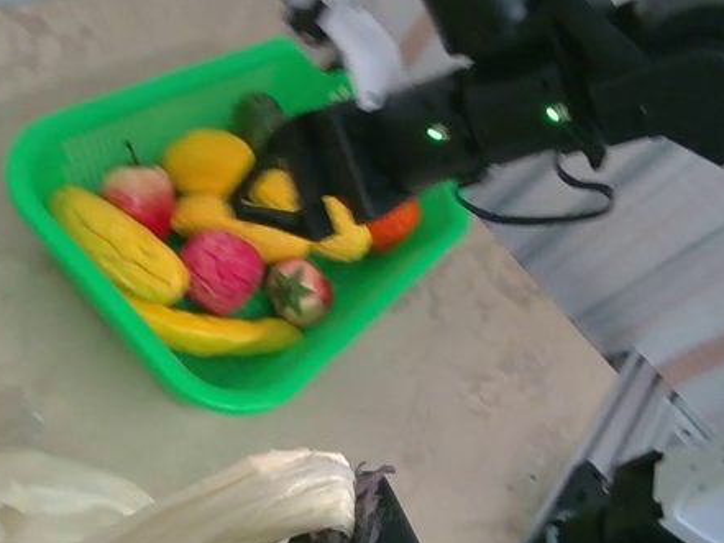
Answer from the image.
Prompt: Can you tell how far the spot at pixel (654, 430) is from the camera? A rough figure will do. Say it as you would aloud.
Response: seven hundred fifty-five millimetres

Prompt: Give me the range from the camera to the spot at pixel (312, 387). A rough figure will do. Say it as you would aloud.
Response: five hundred fifty-seven millimetres

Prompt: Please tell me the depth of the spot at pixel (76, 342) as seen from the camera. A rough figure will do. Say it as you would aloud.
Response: four hundred seventy-five millimetres

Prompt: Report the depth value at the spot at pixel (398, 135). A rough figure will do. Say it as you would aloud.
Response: three hundred thirty-six millimetres

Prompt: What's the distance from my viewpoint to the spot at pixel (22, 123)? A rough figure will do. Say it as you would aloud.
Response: five hundred forty-eight millimetres

